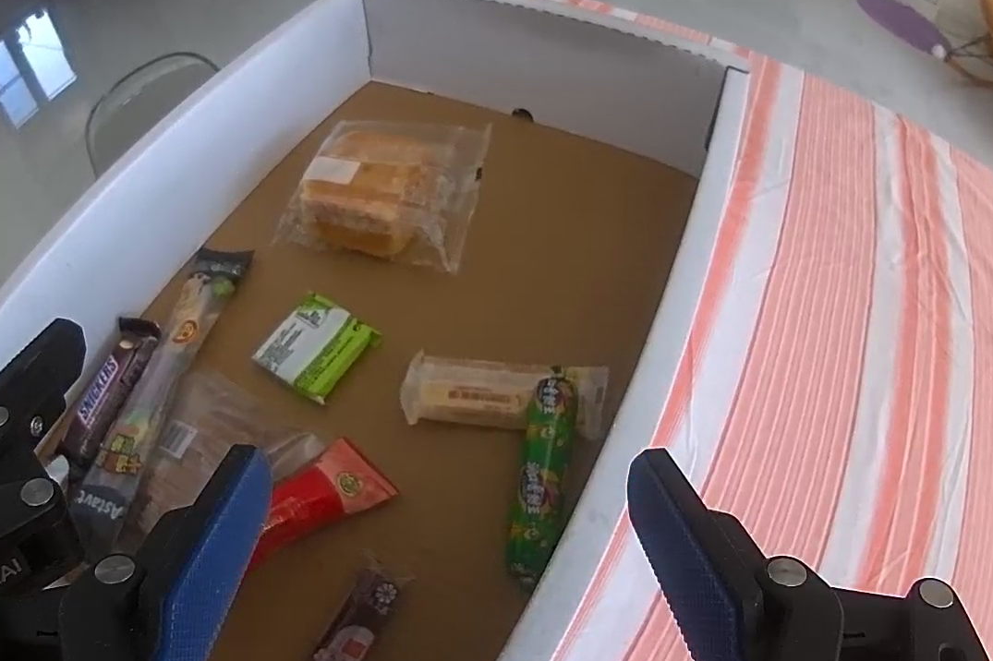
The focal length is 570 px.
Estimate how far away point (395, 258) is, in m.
0.33
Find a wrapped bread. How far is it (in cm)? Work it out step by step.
Position in the image: (373, 190)
Opposite edges: (305, 168), (476, 201)
Apparent span = sqrt((476 - 305)^2 + (201 - 168)^2) = 174 px
Actual span: about 10.5 cm
Depth = focal length * actual span / apparent span = 570 * 10.5 / 174 = 34.4 cm
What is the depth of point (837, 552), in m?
0.21
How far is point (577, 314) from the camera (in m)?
0.31
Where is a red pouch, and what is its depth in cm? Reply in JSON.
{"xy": [325, 495], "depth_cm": 24.0}
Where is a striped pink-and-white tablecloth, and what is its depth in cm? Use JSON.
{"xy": [913, 385], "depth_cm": 25.9}
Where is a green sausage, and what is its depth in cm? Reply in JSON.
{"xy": [540, 477], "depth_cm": 23.6}
